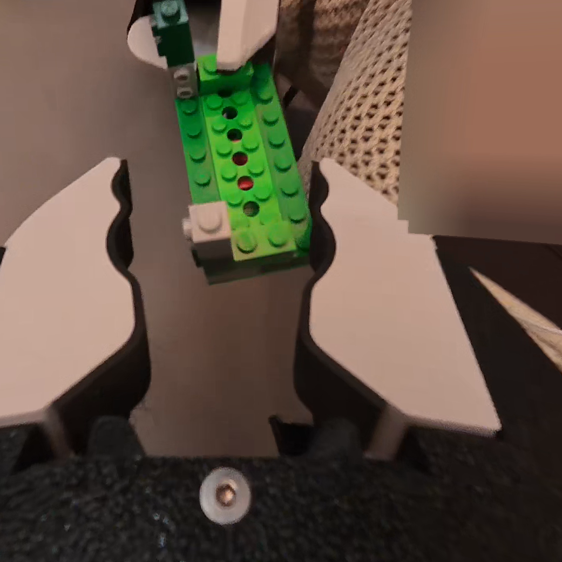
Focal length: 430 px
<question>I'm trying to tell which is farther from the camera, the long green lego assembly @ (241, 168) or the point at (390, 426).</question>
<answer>long green lego assembly @ (241, 168)</answer>
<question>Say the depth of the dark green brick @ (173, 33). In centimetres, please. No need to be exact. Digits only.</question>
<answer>10</answer>
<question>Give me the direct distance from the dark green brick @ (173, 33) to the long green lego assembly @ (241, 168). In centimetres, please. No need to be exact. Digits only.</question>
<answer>4</answer>
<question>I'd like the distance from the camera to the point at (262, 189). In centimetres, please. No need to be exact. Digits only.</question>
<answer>12</answer>
